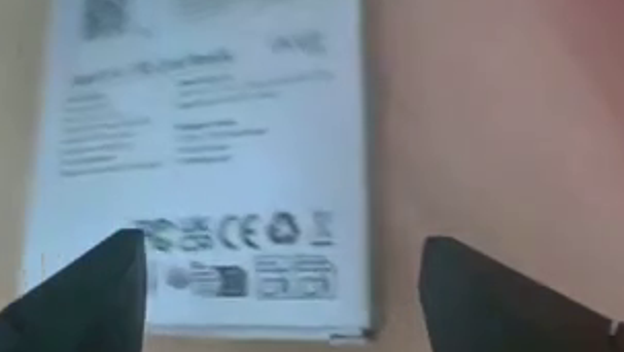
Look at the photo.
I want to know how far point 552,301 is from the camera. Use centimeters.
Approximately 8.5 cm

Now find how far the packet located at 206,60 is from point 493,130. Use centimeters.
Approximately 6.4 cm

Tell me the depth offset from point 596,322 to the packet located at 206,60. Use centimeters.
Approximately 6.9 cm

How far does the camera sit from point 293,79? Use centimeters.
Approximately 14.3 cm

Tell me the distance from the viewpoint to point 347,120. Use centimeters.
Approximately 13.8 cm

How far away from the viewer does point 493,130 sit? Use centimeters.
Approximately 14.7 cm

